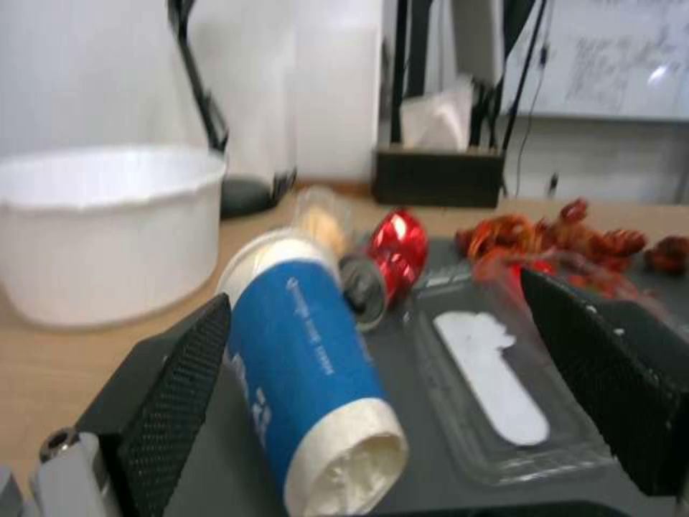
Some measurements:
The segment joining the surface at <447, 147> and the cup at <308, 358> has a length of 53.9 cm.
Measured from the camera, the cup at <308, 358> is 16.8 cm away.
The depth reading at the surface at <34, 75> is 72.8 cm.
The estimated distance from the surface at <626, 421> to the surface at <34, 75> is 101.4 cm.
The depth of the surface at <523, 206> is 66.1 cm.
